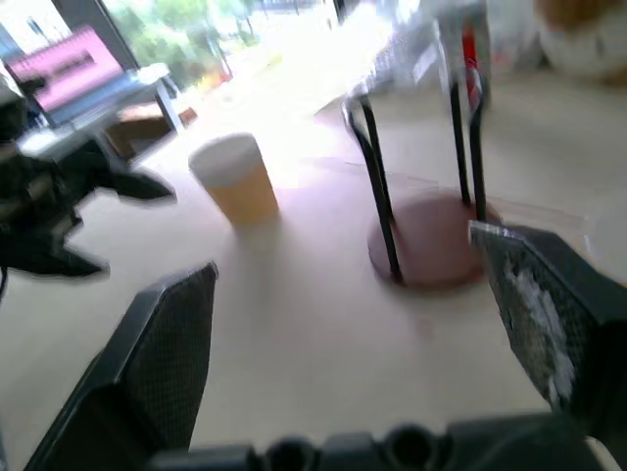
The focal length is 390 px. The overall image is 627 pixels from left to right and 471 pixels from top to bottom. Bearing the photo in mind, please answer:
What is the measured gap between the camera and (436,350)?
23.6cm

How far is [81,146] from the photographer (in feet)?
0.98

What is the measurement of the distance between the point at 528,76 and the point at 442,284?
34.8 cm

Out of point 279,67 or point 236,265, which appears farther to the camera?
point 279,67

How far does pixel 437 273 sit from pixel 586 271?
0.706 ft

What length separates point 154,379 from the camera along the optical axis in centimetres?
6.6

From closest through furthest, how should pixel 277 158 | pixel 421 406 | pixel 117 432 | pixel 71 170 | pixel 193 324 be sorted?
pixel 117 432
pixel 193 324
pixel 421 406
pixel 71 170
pixel 277 158

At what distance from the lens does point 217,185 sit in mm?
358

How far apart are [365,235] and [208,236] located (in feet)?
0.54

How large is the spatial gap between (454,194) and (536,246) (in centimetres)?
27.6

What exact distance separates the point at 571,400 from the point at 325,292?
0.756 feet

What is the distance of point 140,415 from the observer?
0.205 ft

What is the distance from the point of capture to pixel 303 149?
19.29 inches

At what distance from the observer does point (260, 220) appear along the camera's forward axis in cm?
39.4

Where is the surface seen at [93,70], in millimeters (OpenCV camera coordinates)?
(-696, -532, 1237)

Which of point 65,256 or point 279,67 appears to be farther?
point 279,67

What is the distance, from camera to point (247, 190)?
0.38 m

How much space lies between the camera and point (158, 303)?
0.07m

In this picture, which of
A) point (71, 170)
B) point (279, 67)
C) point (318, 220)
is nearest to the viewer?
point (71, 170)

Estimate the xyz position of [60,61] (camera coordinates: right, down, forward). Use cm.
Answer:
(-75.7, -52.8, 116.3)

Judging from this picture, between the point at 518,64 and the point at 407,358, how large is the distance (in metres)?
0.41

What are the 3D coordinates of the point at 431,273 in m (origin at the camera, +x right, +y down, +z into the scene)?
(0.088, 0.028, 0.276)

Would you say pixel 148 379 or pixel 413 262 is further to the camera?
pixel 413 262
